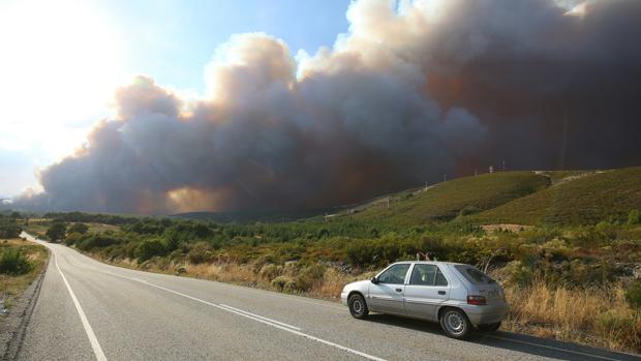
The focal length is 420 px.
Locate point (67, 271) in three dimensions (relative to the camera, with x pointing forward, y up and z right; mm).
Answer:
(35438, -7733, -21486)

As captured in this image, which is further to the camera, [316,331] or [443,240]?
[443,240]

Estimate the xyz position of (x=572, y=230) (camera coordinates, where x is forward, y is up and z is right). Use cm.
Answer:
(3819, -455, 2306)

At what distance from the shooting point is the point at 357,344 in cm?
748

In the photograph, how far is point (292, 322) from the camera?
9562mm

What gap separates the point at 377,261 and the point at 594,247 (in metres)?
13.9

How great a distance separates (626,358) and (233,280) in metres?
18.5

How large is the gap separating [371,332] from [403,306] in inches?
43.3

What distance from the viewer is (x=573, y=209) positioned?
59.9 metres

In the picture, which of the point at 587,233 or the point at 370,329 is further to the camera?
the point at 587,233

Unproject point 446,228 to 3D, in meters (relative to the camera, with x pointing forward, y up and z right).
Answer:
(61.59, -7.03, 18.56)

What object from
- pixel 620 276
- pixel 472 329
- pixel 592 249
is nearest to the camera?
pixel 472 329

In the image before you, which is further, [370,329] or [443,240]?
[443,240]

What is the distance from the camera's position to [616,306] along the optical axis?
10.8 m

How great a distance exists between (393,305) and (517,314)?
353 centimetres

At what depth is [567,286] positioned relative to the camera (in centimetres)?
1686

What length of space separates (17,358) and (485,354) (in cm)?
781

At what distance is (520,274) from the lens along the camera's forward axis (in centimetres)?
1766

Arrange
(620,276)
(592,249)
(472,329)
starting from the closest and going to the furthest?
(472,329) → (620,276) → (592,249)

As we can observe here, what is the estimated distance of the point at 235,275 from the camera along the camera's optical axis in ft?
78.3

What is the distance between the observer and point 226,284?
798 inches

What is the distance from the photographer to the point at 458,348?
745 cm

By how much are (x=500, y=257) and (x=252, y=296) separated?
16427mm
